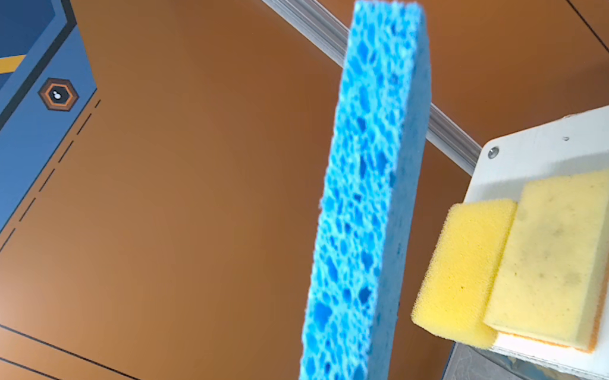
Operator: Which is more close to camera, the spot at pixel x=254, y=341 or the light blue sponge at x=365, y=209?
Robot: The light blue sponge at x=365, y=209.
Operator: Which is more close to camera, the spot at pixel x=364, y=266 or the spot at pixel x=294, y=15?
Robot: The spot at pixel x=364, y=266.
Operator: Which is more close to camera, the spot at pixel x=311, y=94 or the spot at pixel x=488, y=11?
Robot: The spot at pixel x=488, y=11.
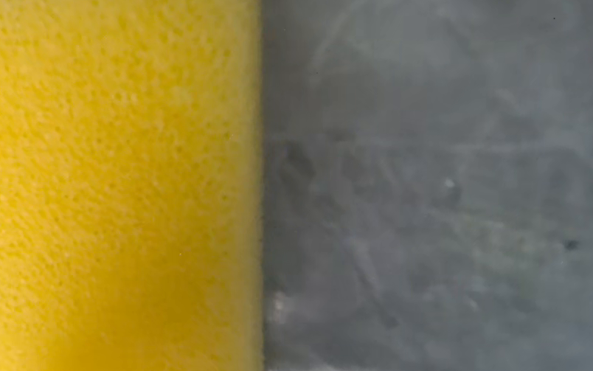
Operator: Which is more close to camera, the bright yellow sponge at x=87, y=239 or the spot at pixel x=567, y=299?
Robot: The bright yellow sponge at x=87, y=239.
Operator: Which is more close to camera, the spot at pixel x=35, y=143 or the spot at pixel x=384, y=9?
Robot: The spot at pixel x=35, y=143.
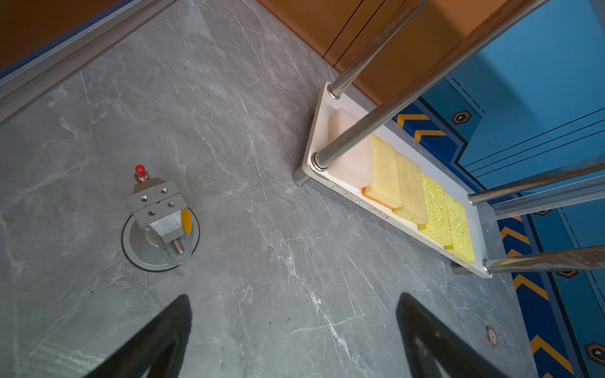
Operator: Which is more close to camera, the spot at pixel x=208, y=222 or the metal suction-cup mount at x=160, y=225?
Robot: The metal suction-cup mount at x=160, y=225.
Operator: Which is more close to camera, the spot at pixel x=204, y=215 or the spot at pixel x=163, y=271?
Robot: The spot at pixel x=163, y=271.
